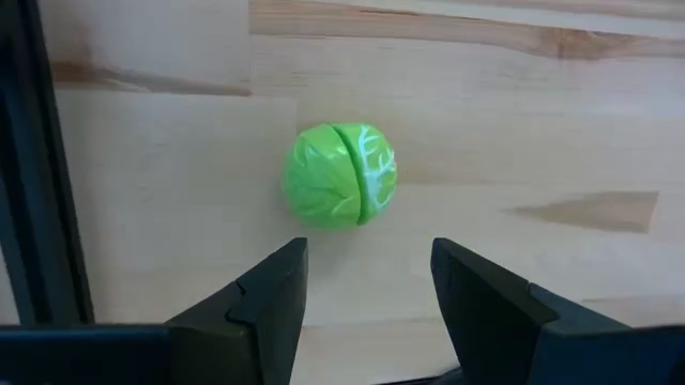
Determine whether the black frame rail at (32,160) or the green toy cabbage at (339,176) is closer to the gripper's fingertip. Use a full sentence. Of the two candidates, the black frame rail at (32,160) and the green toy cabbage at (339,176), the one nearest the TCP is the green toy cabbage.
